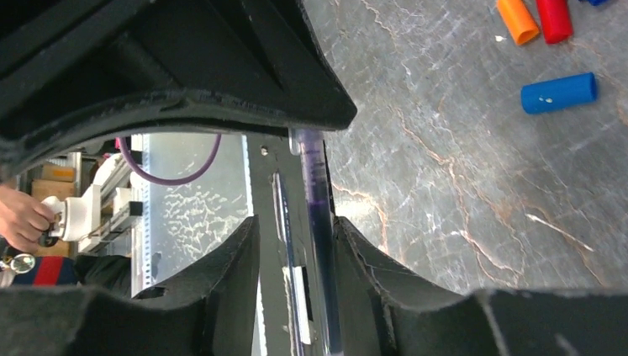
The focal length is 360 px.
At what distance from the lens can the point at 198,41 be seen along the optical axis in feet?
0.33

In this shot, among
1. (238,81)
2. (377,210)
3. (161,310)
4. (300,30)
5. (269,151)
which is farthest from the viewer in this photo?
(269,151)

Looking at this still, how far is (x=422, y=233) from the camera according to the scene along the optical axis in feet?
0.83

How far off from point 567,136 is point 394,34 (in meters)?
0.15

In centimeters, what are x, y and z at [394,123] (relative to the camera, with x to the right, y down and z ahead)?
(6.1, -4.2, 28.0)

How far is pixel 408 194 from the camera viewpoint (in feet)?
0.87

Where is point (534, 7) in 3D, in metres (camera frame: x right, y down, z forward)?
(0.127, -0.099, 0.214)

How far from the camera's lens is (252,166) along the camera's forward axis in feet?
1.36

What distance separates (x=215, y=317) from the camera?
0.214 feet

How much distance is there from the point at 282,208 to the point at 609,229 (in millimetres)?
257

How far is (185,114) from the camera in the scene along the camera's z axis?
0.10m

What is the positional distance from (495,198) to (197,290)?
198mm

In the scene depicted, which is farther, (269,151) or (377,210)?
(269,151)

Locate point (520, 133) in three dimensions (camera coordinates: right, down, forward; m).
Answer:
(0.119, -0.026, 0.213)

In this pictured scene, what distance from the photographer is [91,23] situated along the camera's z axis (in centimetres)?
7.6

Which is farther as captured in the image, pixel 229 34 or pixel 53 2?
pixel 229 34

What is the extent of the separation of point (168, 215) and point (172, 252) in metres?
0.06

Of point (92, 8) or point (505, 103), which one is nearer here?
point (92, 8)

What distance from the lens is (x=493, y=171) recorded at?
0.731 ft

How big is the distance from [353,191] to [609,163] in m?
0.17

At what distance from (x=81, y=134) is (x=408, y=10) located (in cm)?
26.4

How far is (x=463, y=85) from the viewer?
0.24 m

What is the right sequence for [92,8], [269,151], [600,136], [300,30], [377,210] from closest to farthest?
[92,8]
[300,30]
[600,136]
[377,210]
[269,151]
